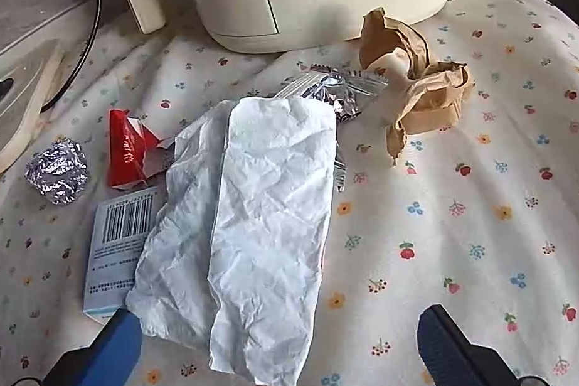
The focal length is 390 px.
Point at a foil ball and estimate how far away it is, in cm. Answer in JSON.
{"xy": [58, 171], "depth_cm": 21.8}
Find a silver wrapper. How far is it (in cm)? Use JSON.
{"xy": [333, 90], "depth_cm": 19.6}
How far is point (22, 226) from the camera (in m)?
0.24
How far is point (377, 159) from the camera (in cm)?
19.0
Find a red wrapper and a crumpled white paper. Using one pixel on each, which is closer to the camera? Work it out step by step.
Red wrapper: pixel (129, 149), depth ≈ 20.7 cm
Crumpled white paper: pixel (258, 237), depth ≈ 14.5 cm
Depths: 14.5 < 20.7
Closer: crumpled white paper
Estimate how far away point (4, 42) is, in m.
0.39
